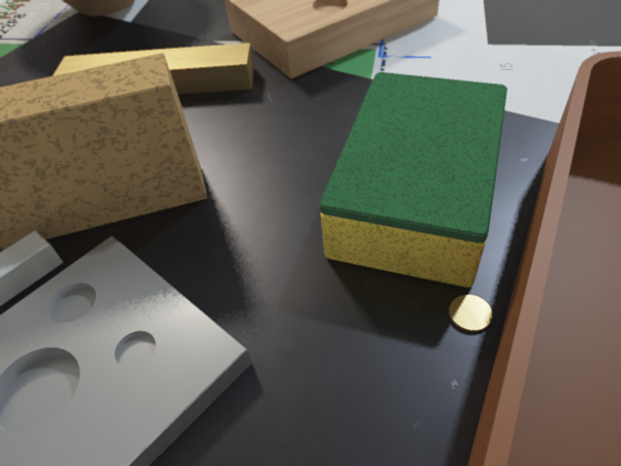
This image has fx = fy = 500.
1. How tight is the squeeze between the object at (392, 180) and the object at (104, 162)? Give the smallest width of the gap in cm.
8
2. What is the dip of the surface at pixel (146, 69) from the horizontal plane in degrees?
0
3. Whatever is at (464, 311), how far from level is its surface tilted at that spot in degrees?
0
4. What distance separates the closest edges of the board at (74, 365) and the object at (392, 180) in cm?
6
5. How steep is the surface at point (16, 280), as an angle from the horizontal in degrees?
90
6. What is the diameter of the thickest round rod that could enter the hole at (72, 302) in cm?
2
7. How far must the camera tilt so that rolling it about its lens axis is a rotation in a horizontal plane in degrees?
41
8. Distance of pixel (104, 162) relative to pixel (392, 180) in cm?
14
